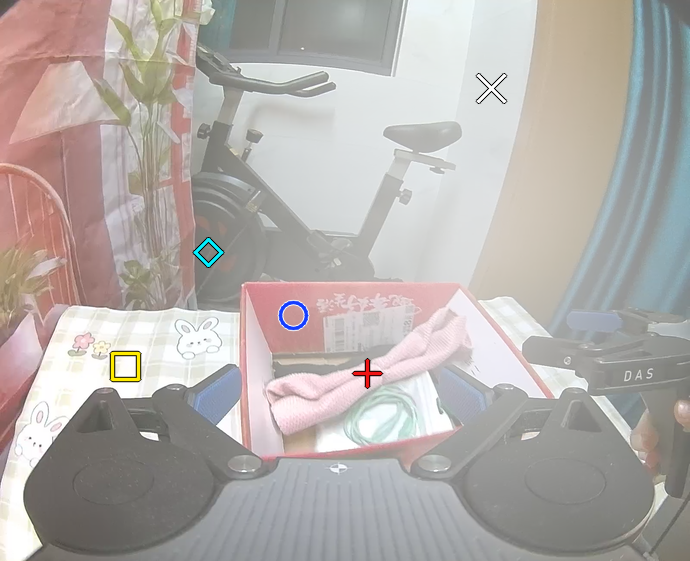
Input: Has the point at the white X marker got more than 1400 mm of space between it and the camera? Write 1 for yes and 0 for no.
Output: 0
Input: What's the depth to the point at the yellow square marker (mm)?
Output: approximately 379 mm
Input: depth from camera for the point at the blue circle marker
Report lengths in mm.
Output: approximately 410 mm
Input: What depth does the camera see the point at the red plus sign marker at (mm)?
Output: approximately 361 mm
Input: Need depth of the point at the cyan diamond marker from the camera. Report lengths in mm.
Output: approximately 1097 mm
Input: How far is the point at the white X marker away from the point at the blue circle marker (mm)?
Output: approximately 972 mm
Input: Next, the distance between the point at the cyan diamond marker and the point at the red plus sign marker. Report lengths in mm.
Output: approximately 926 mm
